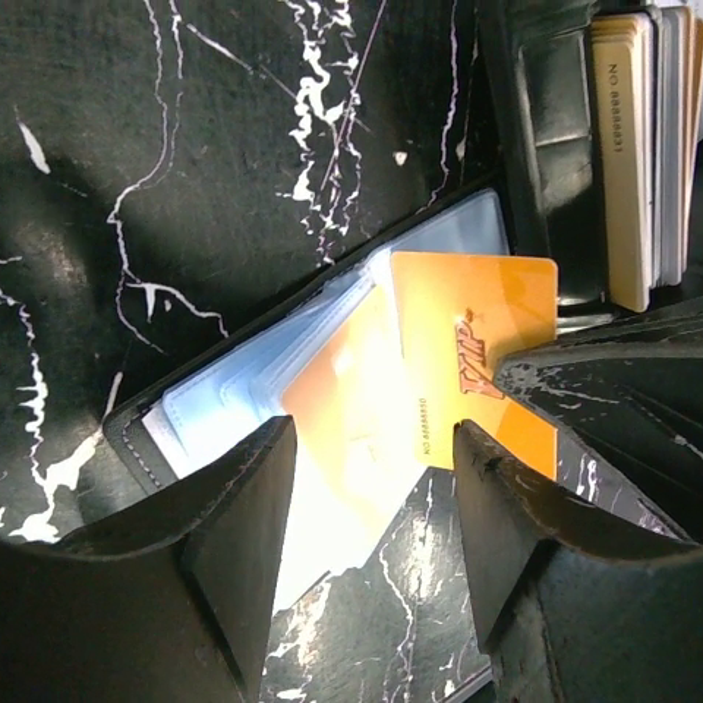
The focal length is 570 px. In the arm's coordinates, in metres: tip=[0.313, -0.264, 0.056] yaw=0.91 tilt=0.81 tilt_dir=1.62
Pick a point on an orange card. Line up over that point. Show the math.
Orange card: at (472, 308)
Spot straight below the gripper: (319, 398)
Offset right in the picture: about 0.045 m
Offset up in the picture: about 0.024 m
Picture right, in the arm's axes = (cos(yaw), sin(yaw)) = (cos(0.91), sin(0.91)) = (0.614, 0.790)
Picture up, in the arm's axes = (-sin(yaw), cos(yaw)) = (-0.790, 0.614)
Move = offset right * picture right + offset up * picture up = 0.045 * (0.614, 0.790) + 0.024 * (-0.790, 0.614) = (0.009, 0.050) m
Goal = tip + move = (0.313, -0.264) + (0.009, 0.050) = (0.322, -0.214) m
Length of the move = sqrt(0.009^2 + 0.050^2) = 0.051 m
Lined up to begin with (within 0.02 m)? 0.051 >= 0.02, so no
